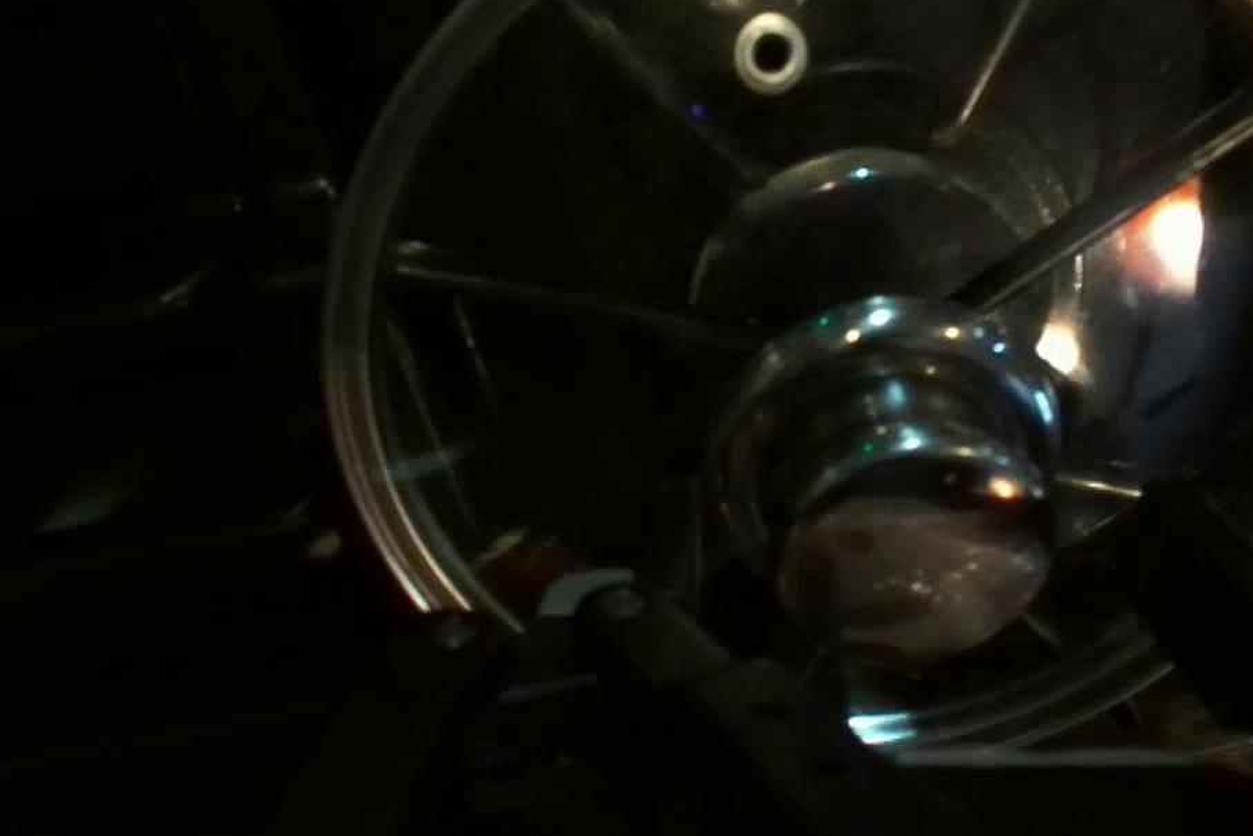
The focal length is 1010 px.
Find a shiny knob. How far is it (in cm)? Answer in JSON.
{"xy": [900, 482], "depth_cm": 15.1}
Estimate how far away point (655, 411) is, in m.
0.242
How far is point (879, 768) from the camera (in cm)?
8.7
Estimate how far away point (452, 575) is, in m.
0.201
